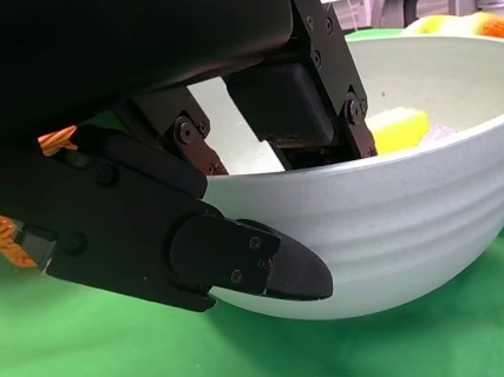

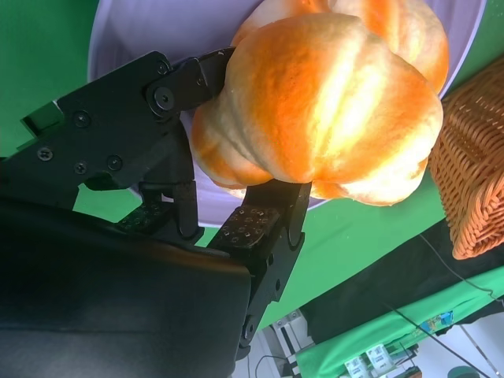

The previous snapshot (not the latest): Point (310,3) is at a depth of 0.113 m.
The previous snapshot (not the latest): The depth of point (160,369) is 0.199 m.
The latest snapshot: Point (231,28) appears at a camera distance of 0.131 m.
